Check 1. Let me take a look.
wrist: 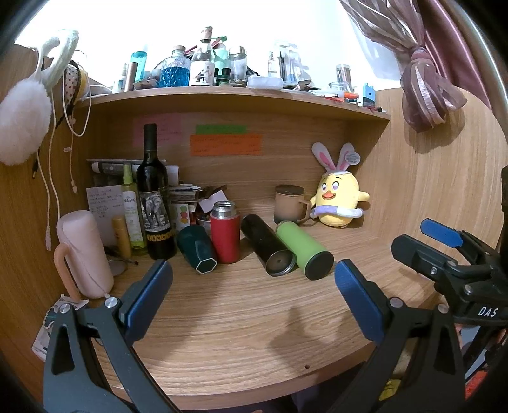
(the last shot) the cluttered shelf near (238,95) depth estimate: 32.7 cm
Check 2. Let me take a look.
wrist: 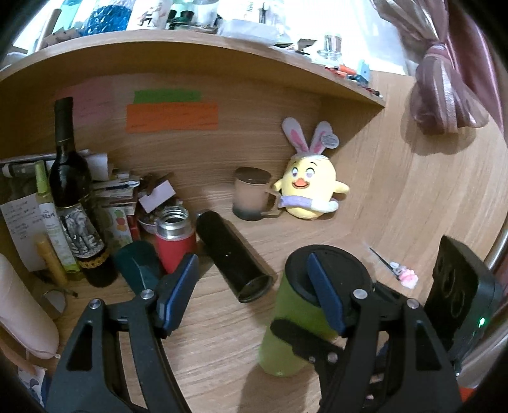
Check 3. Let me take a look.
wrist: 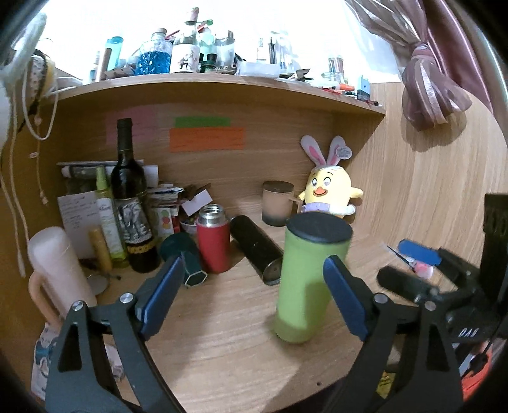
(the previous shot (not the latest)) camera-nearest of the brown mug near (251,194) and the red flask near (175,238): the red flask
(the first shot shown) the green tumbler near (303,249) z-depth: 36.7 cm
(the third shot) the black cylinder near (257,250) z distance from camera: 35.5 cm
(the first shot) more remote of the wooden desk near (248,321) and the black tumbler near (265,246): the black tumbler
